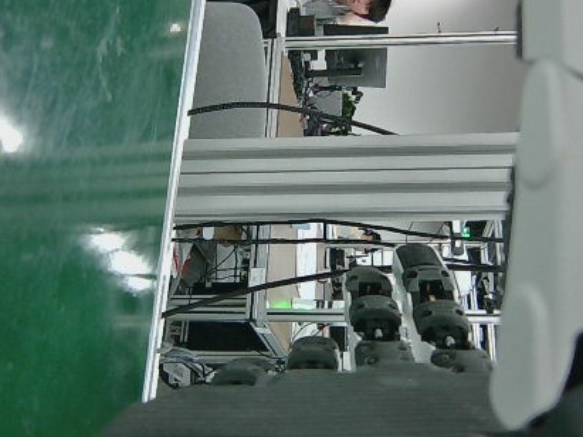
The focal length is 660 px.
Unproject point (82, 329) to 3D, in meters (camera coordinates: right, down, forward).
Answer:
(-0.074, 0.040, 0.239)

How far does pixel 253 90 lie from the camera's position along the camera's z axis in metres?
1.556

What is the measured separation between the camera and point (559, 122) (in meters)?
0.068

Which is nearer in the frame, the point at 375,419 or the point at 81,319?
the point at 375,419

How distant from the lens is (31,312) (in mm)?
203

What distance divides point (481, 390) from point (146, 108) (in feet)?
0.809

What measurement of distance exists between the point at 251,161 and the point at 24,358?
31.7cm

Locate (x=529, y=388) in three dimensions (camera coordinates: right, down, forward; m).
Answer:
(0.025, 0.017, 0.068)

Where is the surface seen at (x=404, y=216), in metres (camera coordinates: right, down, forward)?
(0.084, -0.002, 0.483)

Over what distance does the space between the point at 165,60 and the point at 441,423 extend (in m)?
0.285

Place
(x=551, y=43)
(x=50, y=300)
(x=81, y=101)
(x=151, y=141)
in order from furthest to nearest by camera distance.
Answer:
(x=151, y=141), (x=81, y=101), (x=50, y=300), (x=551, y=43)

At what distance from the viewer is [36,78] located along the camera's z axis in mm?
205

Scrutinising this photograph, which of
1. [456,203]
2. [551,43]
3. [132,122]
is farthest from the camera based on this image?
[456,203]

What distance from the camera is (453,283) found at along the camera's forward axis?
0.761 ft

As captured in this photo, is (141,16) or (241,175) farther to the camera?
(241,175)

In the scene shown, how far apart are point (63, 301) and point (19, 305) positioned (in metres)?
0.028

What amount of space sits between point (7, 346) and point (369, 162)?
33.6cm

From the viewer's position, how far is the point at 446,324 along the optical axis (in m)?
0.207

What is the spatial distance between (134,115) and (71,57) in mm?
62

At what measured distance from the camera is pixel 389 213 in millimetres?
483

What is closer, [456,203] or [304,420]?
[304,420]

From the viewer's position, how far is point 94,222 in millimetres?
249

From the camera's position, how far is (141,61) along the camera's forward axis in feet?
0.979
